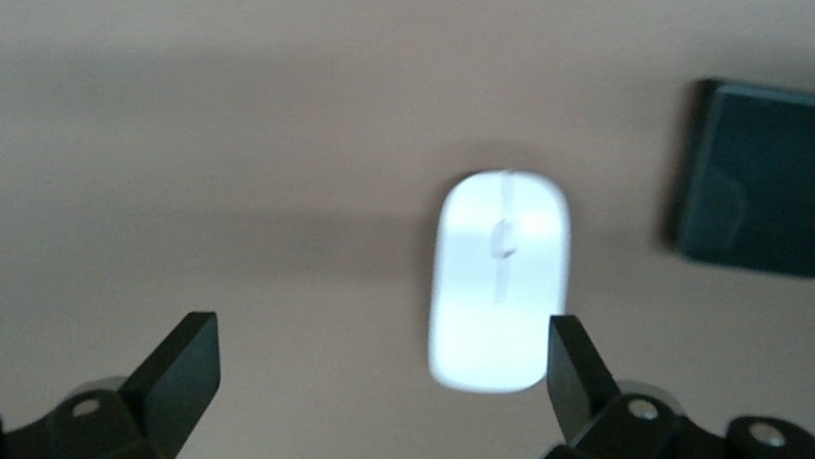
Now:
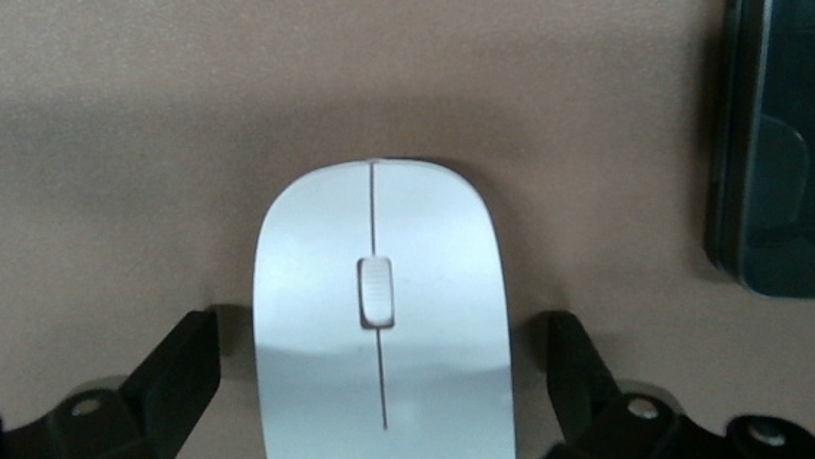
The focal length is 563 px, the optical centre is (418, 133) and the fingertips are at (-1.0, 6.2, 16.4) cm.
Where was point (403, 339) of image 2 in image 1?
[517, 261]
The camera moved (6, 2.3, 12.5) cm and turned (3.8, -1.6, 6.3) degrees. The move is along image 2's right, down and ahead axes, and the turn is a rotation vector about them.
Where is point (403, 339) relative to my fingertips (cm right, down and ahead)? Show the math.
Same point in image 1: (517, 261)
Lens distortion: small
Without the rotation = (517, 261) rotated by (-3.8, 1.6, -6.3) degrees = (551, 289)
Shift in x = 551 - 403 = 148 px
Pixels from centre = 551 - 418 = 133 px
Depth = (focal length · move right - pixels from centre · move ahead) / shift = (563 · 6 - 133 · 12.5) / 148 = (3378 - 1662.5) / 148 = 1715.5 / 148 = 11.6 cm
Right of the camera = (x - centre x) · depth / focal length = (403 - 418) · 11.6 / 563 = -0.3 cm
Down from the camera = (y - centre y) · depth / focal length = (339 - 133) · 11.6 / 563 = 4.2 cm
Offset = (right, down, depth) - fingertips = (-0.3, 4.2, 11.6) - (-1.0, 6.2, 16.4) = (0.7, -2.0, -4.8) cm
Is that point where the fingertips would close? no
